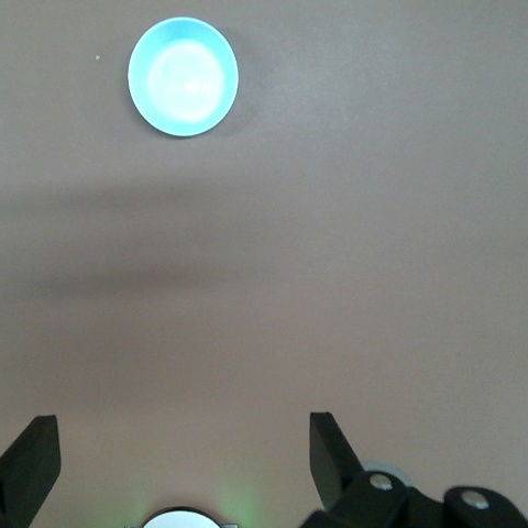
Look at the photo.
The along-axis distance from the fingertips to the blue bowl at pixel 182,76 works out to 14.3in.
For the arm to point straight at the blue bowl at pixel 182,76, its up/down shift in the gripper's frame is 9.5in up.
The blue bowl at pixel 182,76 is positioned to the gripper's left.
